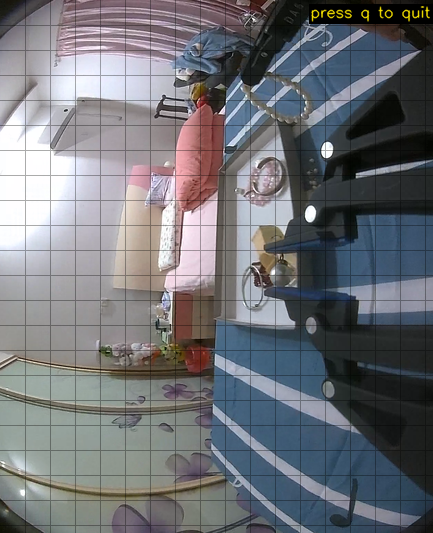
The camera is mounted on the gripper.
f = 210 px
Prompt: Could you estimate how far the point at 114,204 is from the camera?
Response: Approximately 212 cm

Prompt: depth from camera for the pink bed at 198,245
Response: Approximately 147 cm

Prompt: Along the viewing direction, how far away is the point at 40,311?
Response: Approximately 161 cm

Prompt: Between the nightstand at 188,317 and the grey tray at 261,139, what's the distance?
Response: Approximately 180 cm

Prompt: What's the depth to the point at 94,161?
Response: Approximately 207 cm

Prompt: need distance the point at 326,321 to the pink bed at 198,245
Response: Approximately 142 cm

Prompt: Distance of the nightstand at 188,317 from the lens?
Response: Approximately 195 cm

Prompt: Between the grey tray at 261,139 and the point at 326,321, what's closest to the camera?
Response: The point at 326,321

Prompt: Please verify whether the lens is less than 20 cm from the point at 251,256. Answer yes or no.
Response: No

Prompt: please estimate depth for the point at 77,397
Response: Approximately 109 cm

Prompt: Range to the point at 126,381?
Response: Approximately 165 cm

